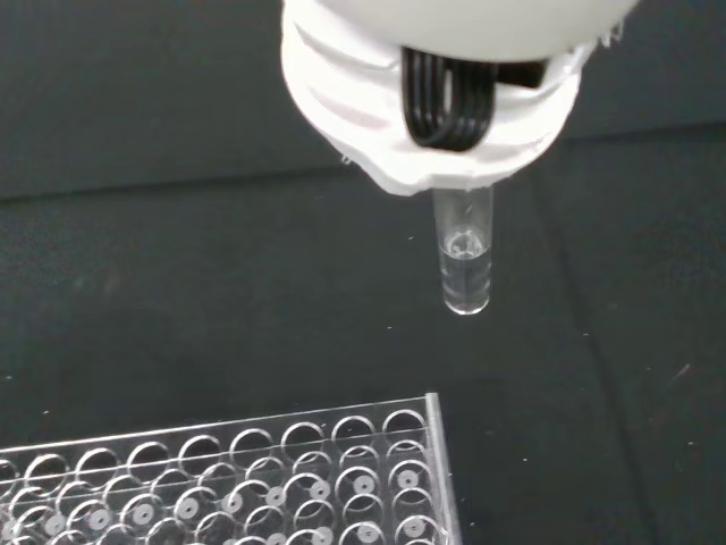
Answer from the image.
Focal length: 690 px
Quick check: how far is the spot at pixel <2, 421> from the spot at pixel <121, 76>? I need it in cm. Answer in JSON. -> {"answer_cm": 31.0}
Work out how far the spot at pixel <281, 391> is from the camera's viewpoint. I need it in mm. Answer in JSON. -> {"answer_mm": 406}
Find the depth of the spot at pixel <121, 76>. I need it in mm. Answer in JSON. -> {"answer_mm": 584}
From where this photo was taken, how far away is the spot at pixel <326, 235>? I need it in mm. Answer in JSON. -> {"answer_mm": 475}
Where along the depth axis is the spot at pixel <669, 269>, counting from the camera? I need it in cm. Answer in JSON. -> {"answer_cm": 44.7}
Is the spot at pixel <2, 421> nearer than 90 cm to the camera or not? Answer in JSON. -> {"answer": true}
